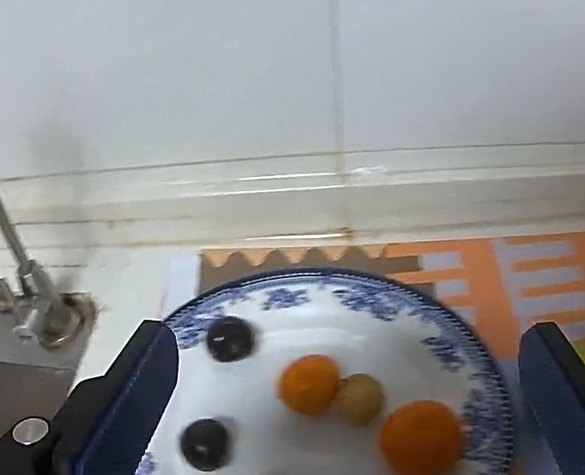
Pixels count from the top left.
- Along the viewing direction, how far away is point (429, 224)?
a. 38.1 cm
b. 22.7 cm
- a.
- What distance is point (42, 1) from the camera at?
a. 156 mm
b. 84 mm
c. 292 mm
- c.
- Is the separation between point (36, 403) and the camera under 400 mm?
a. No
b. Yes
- b.
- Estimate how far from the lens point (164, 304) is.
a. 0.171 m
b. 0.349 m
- b.
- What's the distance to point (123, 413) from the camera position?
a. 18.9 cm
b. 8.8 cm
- b.
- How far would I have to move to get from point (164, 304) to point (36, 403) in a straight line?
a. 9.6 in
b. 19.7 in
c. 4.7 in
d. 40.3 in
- c.
